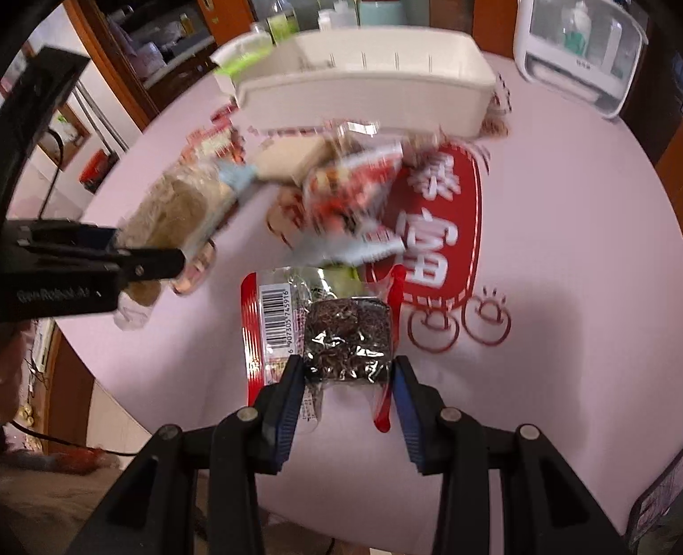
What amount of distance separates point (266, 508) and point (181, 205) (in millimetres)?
220

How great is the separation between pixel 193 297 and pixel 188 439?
0.645 ft

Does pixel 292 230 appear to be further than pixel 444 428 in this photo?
Yes

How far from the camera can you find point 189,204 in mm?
138

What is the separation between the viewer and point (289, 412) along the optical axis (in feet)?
0.261

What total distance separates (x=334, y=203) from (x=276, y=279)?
0.069m

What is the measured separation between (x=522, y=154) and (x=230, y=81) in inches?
19.25

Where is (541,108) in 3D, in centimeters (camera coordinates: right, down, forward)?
(32.8, -29.0, 29.5)

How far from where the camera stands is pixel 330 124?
295 mm

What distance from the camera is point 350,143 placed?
9.71 inches

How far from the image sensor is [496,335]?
176 millimetres

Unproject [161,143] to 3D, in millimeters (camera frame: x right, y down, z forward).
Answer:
(-359, -271, 406)

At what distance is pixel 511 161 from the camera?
0.808 feet

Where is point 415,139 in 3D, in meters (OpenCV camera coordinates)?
(0.068, -0.131, 0.227)

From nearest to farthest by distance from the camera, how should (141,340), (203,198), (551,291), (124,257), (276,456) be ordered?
(276,456), (124,257), (203,198), (551,291), (141,340)

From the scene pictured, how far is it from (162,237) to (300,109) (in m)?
0.236

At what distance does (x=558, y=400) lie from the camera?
0.472ft

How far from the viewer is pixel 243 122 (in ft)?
1.176

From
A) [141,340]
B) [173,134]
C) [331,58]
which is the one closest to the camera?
[141,340]

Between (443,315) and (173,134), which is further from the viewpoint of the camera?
(173,134)

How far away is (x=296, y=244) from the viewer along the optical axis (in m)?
0.197

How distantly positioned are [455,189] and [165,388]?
0.333 metres

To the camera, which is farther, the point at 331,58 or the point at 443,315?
the point at 331,58
